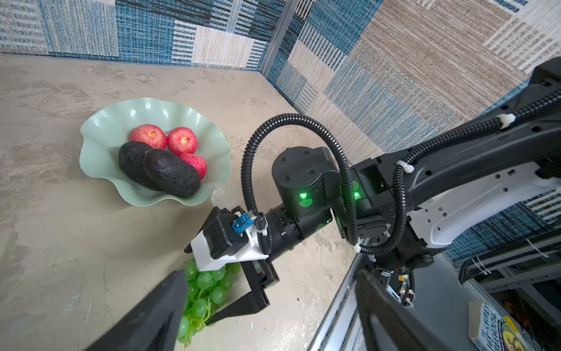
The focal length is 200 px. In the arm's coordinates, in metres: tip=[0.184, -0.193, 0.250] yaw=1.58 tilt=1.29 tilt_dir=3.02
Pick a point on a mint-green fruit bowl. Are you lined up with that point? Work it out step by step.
Mint-green fruit bowl: pixel (106, 129)
Where the gripper would land if it went straight down: (187, 347)
Offset right in the image ~ -0.206 m
Offset up in the image ~ 0.241 m
Image right, in the arm's axes = (cos(yaw), sin(yaw)) = (cos(1.58), sin(1.58)) = (-0.009, 1.000)
Image up, in the arm's axes = (-sin(yaw), cos(yaw)) = (-1.000, -0.009)
Move = offset right * image right + offset up * image up = -0.206 * (-0.009, 1.000) + 0.241 * (-1.000, -0.009) = (-0.239, -0.208) m
Goal = tip + move = (0.184, -0.193) + (-0.239, -0.208) = (-0.055, -0.401) m
Length of the move = sqrt((-0.239)**2 + (-0.208)**2) = 0.317 m
Lined up (within 0.02 m)? 0.317 >= 0.02, so no
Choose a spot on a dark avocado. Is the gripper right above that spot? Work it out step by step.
Dark avocado: pixel (172, 173)
Where the gripper would land if it went straight down: (187, 347)
Offset right in the image ~ -0.084 m
Offset up in the image ~ 0.174 m
Image right, in the arm's axes = (cos(yaw), sin(yaw)) = (cos(1.58), sin(1.58)) = (-0.009, 1.000)
Image up, in the arm's axes = (-sin(yaw), cos(yaw)) = (-1.000, -0.009)
Move = offset right * image right + offset up * image up = -0.084 * (-0.009, 1.000) + 0.174 * (-1.000, -0.009) = (-0.173, -0.086) m
Goal = tip + move = (0.184, -0.193) + (-0.173, -0.086) = (0.011, -0.279) m
Length of the move = sqrt((-0.173)**2 + (-0.086)**2) = 0.193 m
Lined up (within 0.02 m)? 0.193 >= 0.02, so no
